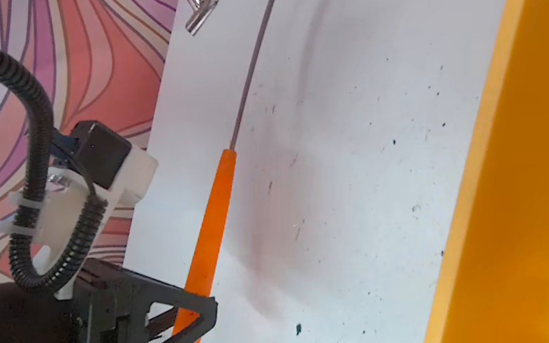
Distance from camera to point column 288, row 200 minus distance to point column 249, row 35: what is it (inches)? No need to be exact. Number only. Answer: -4
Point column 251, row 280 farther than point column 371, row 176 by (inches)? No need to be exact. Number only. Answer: 4
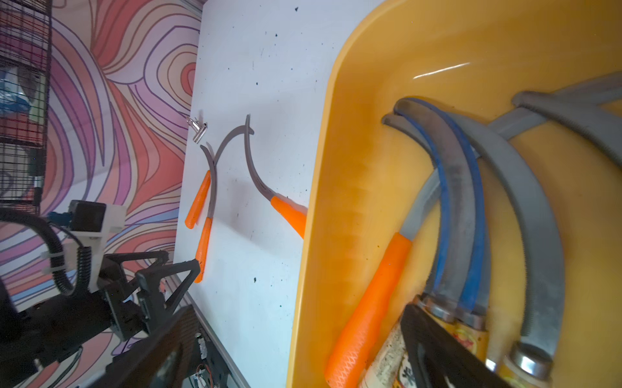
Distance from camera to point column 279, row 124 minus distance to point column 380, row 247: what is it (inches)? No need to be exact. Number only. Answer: 5
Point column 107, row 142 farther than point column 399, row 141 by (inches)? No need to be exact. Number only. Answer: 13
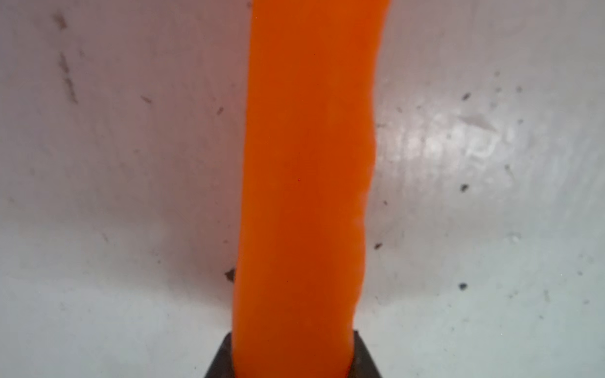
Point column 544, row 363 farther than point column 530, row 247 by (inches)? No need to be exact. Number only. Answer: 1
